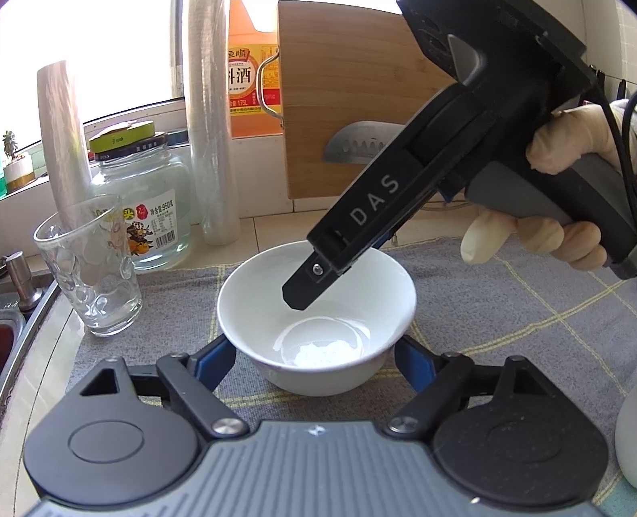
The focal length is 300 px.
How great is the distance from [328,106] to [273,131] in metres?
0.09

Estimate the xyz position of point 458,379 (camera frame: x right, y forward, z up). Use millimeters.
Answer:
(43, 80, -37)

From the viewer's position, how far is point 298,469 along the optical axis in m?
0.05

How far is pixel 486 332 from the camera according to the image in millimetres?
206

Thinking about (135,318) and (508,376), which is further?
(135,318)

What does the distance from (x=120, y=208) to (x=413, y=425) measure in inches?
9.07

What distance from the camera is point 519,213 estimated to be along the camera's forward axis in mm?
101

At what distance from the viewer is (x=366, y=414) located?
152 mm

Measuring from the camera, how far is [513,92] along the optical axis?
0.241 ft

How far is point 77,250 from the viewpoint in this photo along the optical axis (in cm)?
15.4

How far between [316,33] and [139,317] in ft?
1.13

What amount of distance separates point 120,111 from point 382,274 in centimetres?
51.5

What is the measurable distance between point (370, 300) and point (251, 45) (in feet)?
1.05

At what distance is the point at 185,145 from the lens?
0.930 ft

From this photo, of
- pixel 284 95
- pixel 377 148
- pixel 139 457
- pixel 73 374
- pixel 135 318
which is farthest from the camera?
pixel 377 148

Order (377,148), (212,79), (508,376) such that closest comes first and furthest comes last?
(508,376)
(212,79)
(377,148)

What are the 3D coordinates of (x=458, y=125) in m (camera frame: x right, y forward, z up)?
(0.043, 0.079, 0.042)

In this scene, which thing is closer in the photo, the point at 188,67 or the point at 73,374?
the point at 73,374

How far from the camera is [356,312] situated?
7.36 inches

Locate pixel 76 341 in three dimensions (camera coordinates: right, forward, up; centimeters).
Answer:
(-20.6, 18.5, -6.9)

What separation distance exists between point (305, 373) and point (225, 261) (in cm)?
20.8

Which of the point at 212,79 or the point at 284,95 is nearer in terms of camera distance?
the point at 212,79

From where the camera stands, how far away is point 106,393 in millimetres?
71
